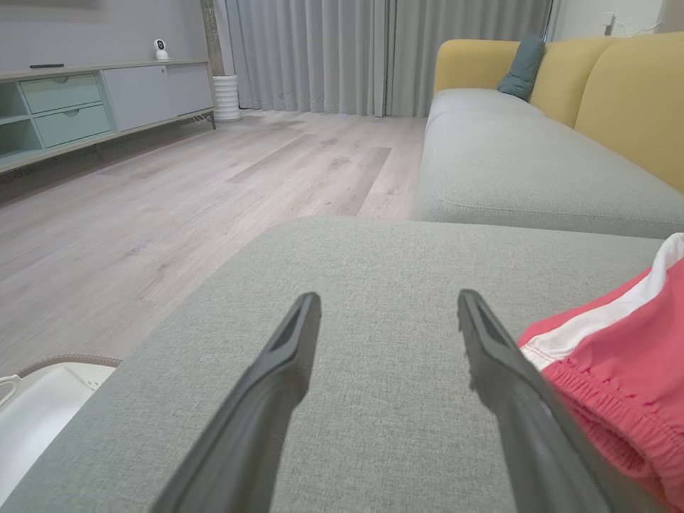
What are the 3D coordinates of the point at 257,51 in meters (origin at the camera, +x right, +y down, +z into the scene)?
(-0.840, -2.068, 3.688)

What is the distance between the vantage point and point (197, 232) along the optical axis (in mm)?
1331

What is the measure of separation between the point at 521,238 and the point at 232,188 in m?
1.54

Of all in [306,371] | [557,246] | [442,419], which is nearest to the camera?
[306,371]

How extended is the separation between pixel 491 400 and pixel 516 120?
1.37 meters

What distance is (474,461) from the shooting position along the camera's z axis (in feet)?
0.62

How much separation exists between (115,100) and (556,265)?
2415mm

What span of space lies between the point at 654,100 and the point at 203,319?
3.974 feet

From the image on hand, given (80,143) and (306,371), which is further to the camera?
(80,143)

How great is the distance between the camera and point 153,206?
1.56m

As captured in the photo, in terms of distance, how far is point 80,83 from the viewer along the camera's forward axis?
186.5cm

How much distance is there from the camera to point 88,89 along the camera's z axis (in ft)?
6.26

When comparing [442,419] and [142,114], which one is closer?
[442,419]

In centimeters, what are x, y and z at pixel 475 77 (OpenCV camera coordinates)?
(97.8, -132.1, 249.0)

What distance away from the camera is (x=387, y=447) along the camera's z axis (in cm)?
20.2

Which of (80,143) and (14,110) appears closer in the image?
(14,110)

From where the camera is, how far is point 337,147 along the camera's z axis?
2409 mm

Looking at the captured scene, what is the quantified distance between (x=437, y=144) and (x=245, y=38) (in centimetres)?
342.6

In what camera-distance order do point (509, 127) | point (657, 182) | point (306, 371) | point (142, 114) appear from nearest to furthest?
point (306, 371) < point (657, 182) < point (509, 127) < point (142, 114)

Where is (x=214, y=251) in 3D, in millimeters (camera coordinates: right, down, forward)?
(-418, -16, 1212)

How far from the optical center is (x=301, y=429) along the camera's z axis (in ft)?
0.72

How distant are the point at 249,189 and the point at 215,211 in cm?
25.9

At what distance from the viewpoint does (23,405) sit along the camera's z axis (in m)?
0.55
